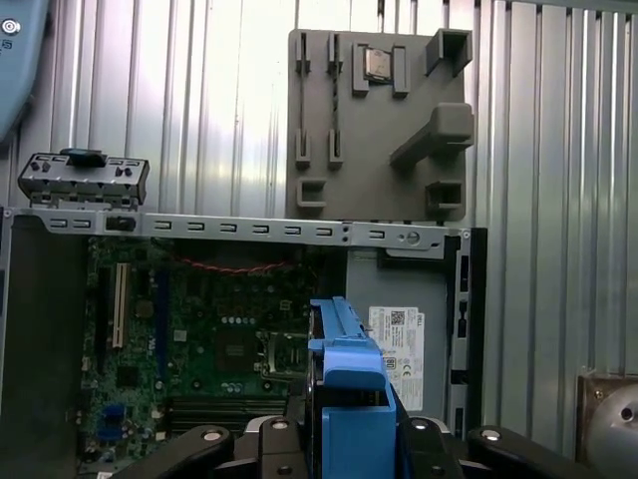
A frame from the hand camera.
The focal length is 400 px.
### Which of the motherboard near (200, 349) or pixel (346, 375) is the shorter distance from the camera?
pixel (346, 375)

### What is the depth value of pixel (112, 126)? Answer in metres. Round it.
0.43 metres

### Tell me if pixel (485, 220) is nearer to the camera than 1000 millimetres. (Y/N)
Y

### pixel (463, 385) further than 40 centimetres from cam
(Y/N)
N

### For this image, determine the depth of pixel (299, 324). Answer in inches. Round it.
17 inches

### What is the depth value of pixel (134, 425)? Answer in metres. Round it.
0.41 metres

